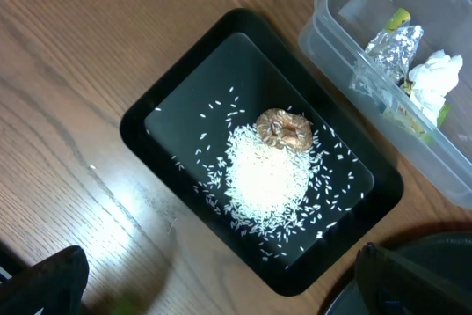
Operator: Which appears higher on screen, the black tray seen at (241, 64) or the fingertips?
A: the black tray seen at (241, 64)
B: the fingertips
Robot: A
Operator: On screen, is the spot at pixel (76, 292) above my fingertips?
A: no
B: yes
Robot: A
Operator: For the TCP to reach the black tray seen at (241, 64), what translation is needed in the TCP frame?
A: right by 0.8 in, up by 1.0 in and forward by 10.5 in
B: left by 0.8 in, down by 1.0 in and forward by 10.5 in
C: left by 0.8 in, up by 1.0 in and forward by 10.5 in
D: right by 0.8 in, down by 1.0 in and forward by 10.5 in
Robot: A
